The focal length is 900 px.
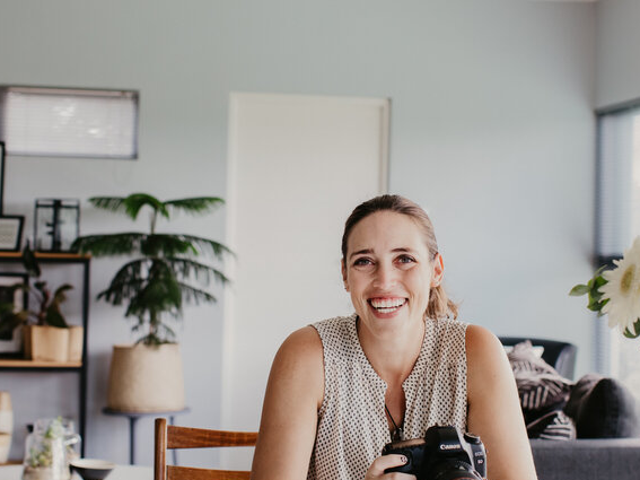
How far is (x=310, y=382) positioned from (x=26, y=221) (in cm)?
327

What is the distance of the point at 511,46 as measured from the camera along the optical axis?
4.93 m

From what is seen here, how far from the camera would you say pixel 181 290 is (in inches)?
164

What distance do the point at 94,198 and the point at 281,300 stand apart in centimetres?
111

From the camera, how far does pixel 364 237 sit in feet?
5.19

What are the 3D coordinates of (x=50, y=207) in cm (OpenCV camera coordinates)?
(-135, -16, 444)

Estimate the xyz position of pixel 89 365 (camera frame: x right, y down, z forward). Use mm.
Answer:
(-1167, 635, 4494)

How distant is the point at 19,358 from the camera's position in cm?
435

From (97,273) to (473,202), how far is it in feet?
6.64

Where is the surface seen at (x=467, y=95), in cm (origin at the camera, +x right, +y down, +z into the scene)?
(80, -78, 489)

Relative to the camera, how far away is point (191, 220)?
460 centimetres

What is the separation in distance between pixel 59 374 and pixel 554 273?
8.81 feet

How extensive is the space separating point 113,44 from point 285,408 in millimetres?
3474

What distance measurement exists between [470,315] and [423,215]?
3.31 metres

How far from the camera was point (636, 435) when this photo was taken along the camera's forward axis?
2.86 m

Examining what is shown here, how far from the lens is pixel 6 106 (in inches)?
179

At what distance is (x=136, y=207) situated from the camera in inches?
162

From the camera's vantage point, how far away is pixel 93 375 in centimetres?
450
